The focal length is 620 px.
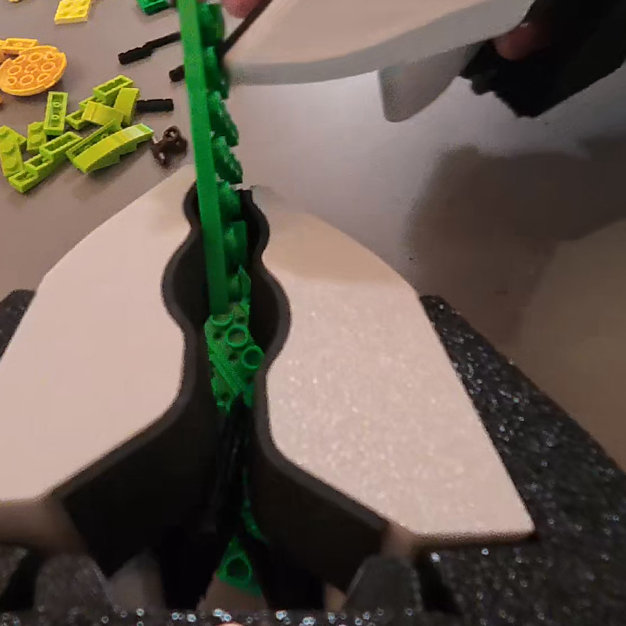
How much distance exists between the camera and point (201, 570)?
0.16m

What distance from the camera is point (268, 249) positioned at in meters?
0.10

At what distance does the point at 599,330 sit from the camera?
7.55 inches

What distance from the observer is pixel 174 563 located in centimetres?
16.0

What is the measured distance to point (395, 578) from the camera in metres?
0.06

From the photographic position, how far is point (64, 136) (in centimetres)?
22.9

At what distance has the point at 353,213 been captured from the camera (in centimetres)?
21.4

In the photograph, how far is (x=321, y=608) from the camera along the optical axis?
0.15m
